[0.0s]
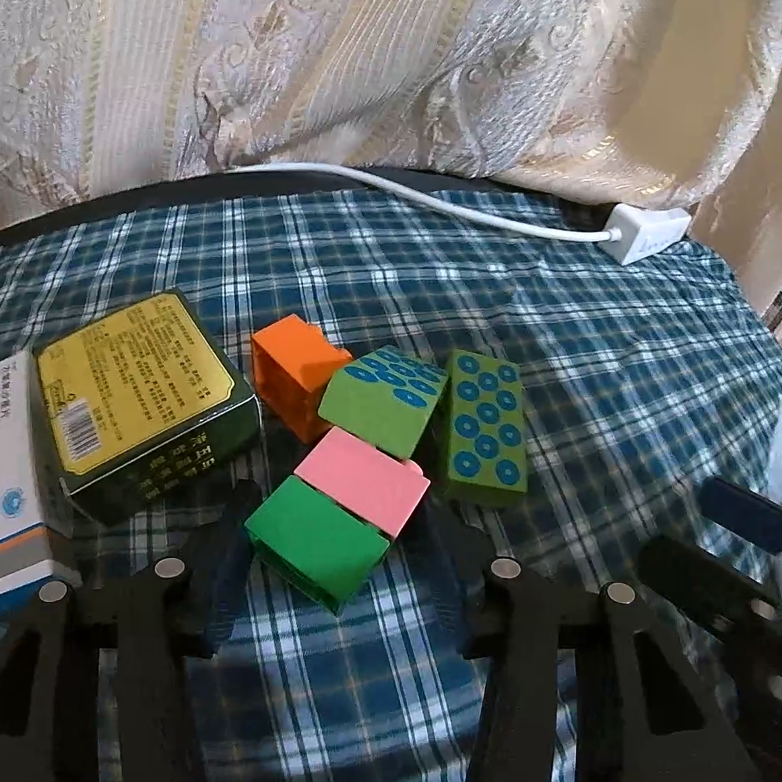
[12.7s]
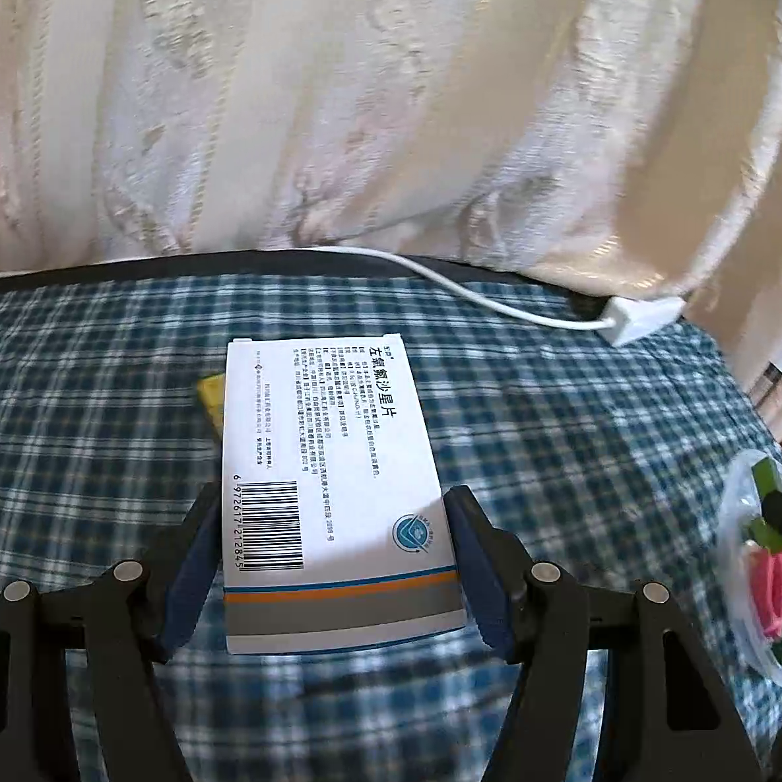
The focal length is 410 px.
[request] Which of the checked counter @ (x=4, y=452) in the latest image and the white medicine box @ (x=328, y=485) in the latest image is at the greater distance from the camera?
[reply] the checked counter
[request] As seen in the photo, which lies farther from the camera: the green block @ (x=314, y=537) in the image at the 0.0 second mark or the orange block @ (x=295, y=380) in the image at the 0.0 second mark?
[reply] the orange block
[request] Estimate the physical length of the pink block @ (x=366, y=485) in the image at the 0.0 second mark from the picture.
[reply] 3.1 centimeters
